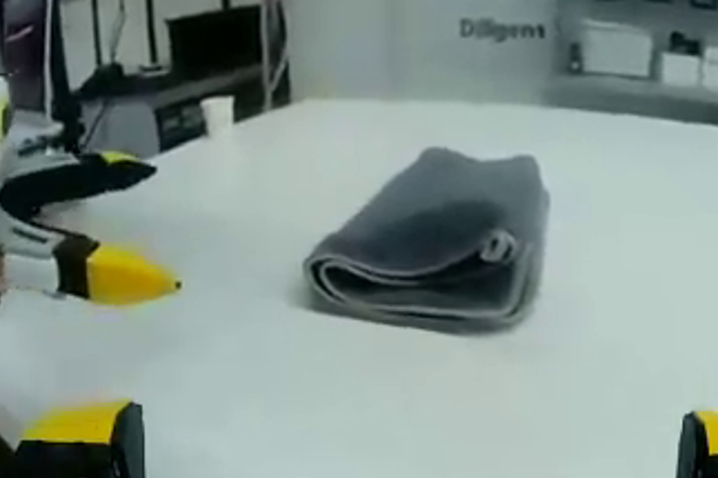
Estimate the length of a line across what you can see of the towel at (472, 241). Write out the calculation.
True size ≈ 20.0 cm
Opposite edges: (340, 227), (544, 249)
Apparent size = sqrt((544 - 340)^2 + (249 - 227)^2) = 205 px
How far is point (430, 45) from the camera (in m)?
2.829
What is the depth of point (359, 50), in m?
2.876
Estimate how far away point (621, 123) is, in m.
1.022
